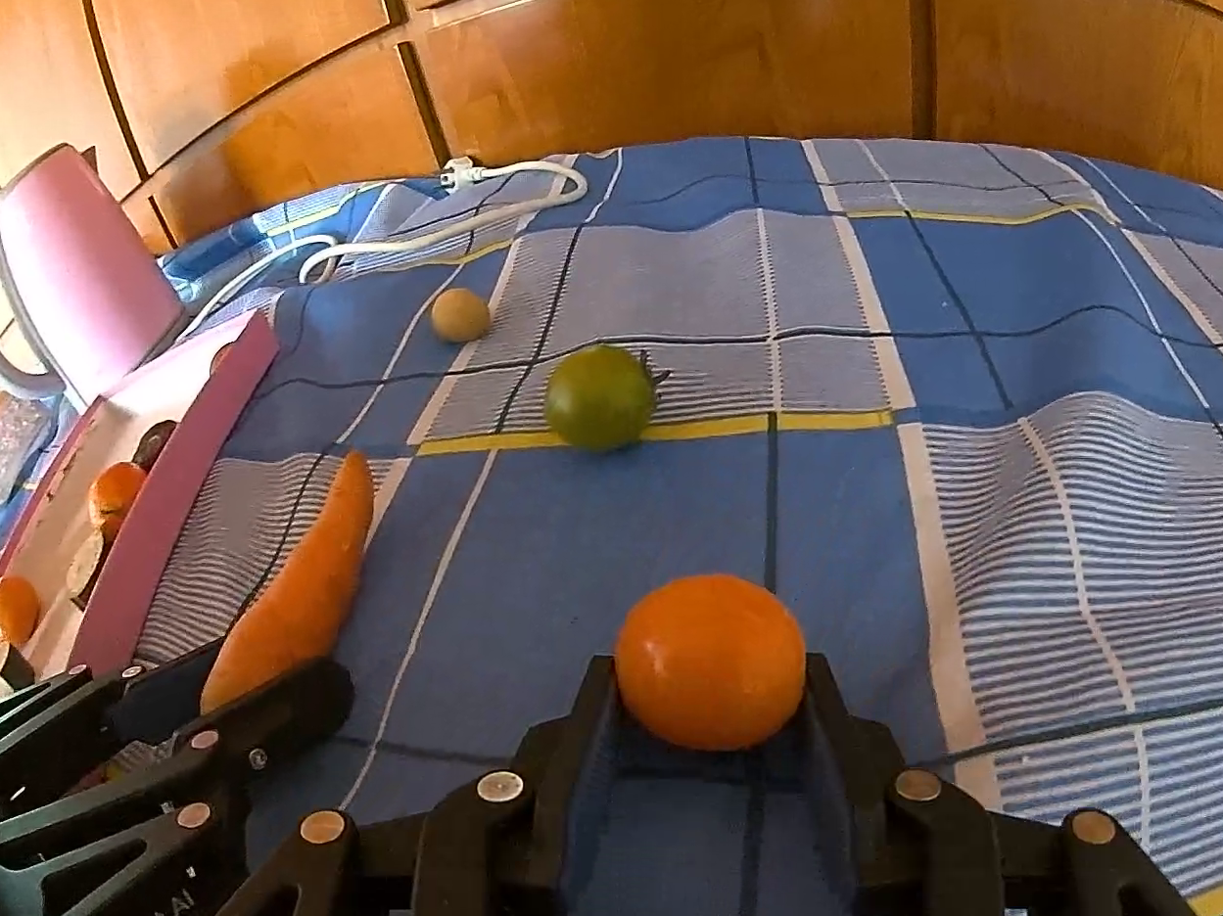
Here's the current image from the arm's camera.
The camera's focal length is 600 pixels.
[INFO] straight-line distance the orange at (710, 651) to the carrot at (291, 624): 4.5 inches
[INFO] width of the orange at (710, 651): 1.4 inches
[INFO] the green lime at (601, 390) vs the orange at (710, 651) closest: the orange
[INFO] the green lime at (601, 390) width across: 1.3 inches
